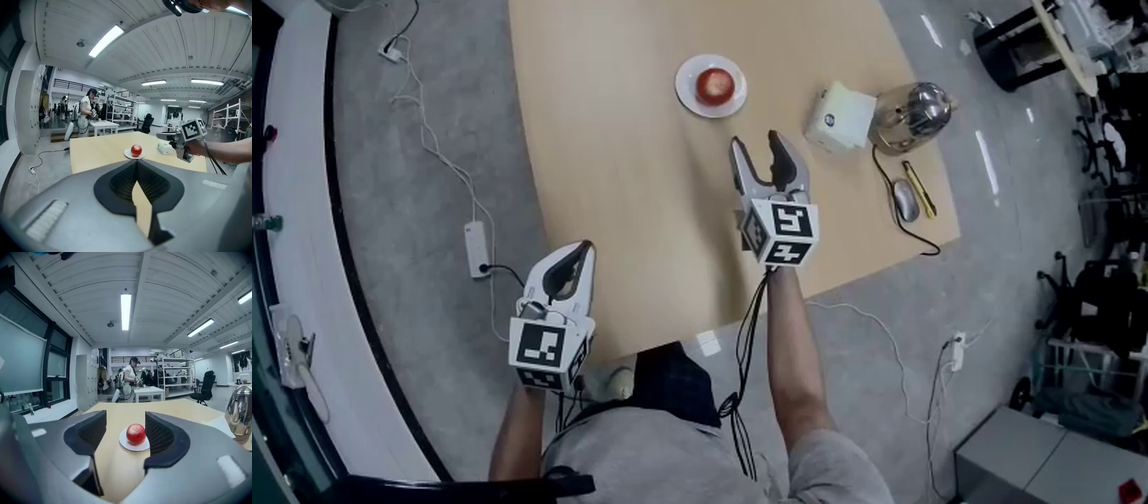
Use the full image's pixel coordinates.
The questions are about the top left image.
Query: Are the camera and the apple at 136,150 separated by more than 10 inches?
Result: yep
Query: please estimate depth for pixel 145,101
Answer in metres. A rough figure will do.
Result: Around 5.30 metres.
